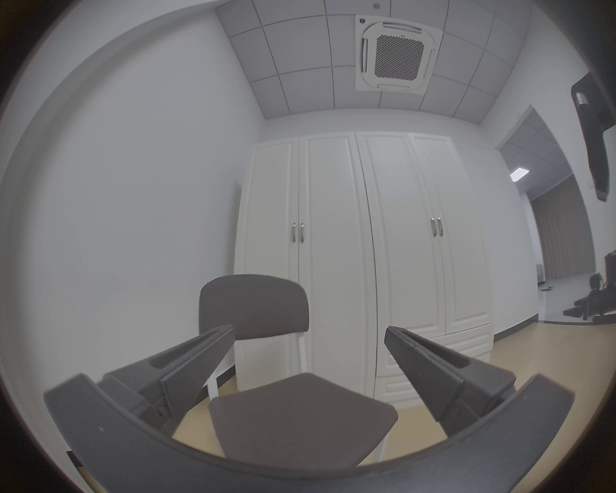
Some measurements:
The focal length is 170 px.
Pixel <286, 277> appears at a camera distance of 0.876 m.
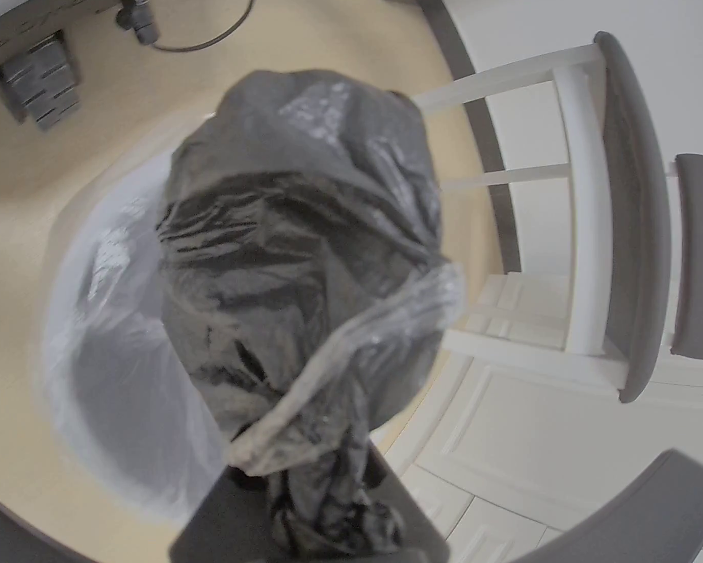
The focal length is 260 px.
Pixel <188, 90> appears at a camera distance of 0.247 m.
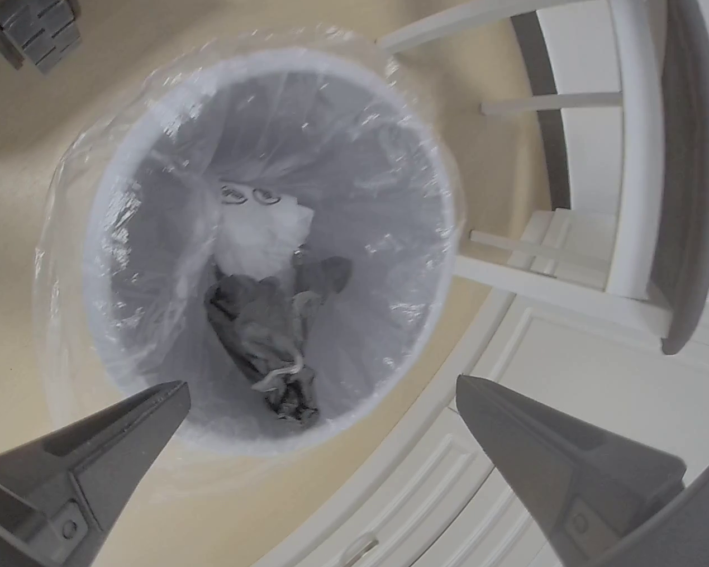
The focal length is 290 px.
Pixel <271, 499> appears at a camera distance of 0.531 m.
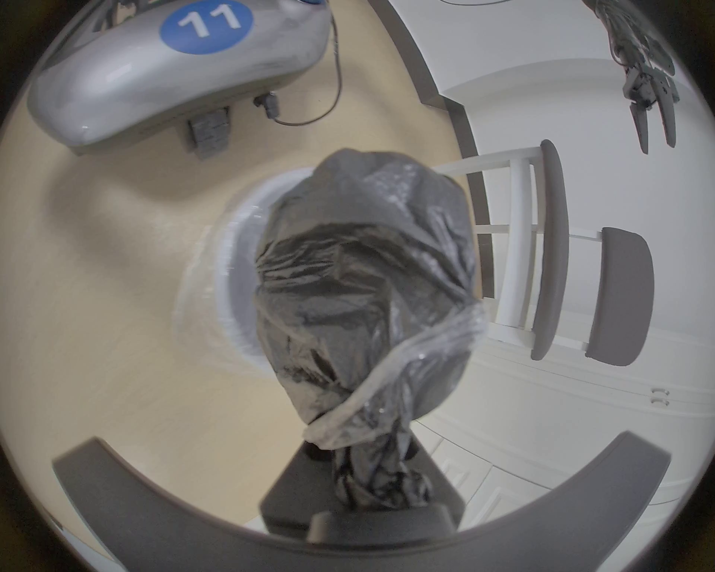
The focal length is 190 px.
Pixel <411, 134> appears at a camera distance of 0.592 m.
